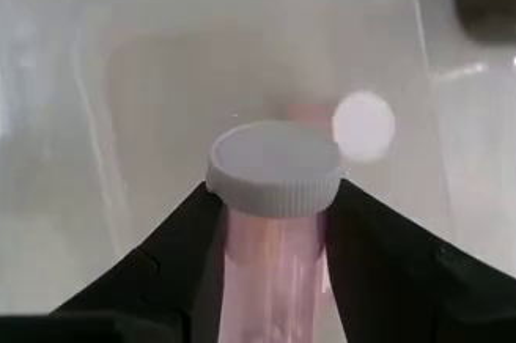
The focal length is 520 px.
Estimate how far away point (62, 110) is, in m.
0.223
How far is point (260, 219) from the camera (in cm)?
9.1
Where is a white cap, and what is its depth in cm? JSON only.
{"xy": [274, 167], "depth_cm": 9.4}
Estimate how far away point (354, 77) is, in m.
0.259
